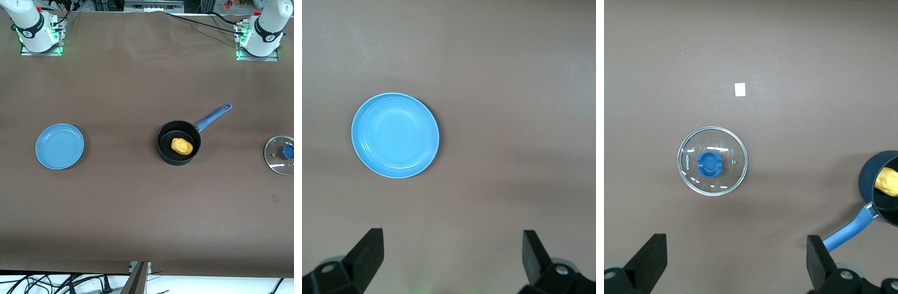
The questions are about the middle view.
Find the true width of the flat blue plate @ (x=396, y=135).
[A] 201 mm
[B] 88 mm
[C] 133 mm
A
